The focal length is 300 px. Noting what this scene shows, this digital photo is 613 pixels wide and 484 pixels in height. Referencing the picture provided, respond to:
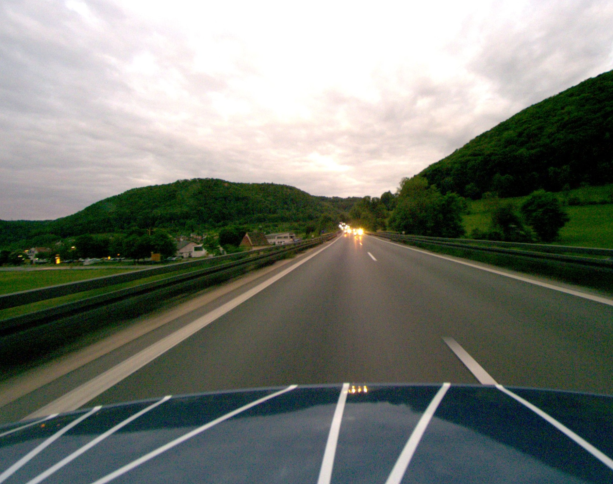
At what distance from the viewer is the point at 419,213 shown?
196ft

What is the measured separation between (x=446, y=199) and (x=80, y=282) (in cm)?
7815

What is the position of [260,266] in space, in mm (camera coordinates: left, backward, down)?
(2137, -14983, 1166)

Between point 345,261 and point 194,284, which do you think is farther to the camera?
point 345,261

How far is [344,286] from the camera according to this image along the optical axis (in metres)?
9.16

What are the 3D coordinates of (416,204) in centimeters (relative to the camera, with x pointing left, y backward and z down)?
(-2239, -5719, -759)

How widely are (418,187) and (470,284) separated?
5853 cm

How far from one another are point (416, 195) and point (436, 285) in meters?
59.3

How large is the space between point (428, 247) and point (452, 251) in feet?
17.6

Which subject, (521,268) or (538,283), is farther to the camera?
(521,268)

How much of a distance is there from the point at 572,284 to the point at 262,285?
29.9ft

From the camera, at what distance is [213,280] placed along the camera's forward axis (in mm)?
8731

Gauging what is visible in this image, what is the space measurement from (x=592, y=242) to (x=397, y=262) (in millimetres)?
86131

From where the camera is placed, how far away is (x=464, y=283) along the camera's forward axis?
28.9 ft

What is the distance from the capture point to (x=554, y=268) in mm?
7549

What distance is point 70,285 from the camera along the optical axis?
213ft

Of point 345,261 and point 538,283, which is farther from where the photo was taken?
point 345,261

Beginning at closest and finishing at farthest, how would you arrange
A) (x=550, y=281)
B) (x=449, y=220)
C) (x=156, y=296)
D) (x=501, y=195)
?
1. (x=156, y=296)
2. (x=550, y=281)
3. (x=449, y=220)
4. (x=501, y=195)

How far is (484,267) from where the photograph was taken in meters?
12.1

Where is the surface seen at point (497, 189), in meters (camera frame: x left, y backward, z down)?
(-47.40, -67.69, -13.10)

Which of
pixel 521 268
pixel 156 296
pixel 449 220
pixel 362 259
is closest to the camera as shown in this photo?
pixel 156 296

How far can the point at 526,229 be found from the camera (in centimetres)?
7001

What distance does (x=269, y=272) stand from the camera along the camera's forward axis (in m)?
13.6
